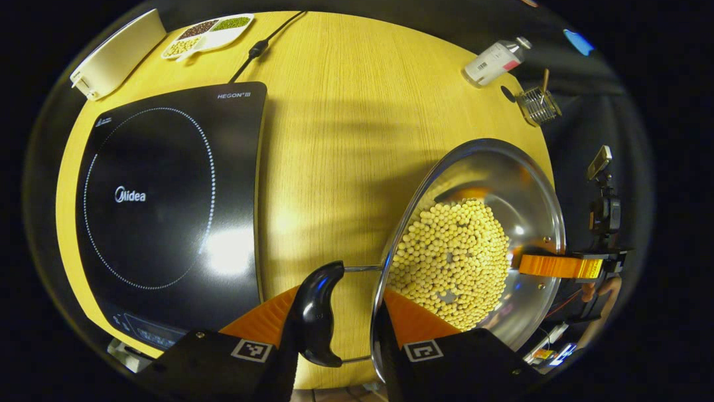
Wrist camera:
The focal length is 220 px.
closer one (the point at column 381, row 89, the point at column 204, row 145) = point at column 204, row 145
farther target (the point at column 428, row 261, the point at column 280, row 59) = point at column 280, row 59
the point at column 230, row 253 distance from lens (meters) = 0.147
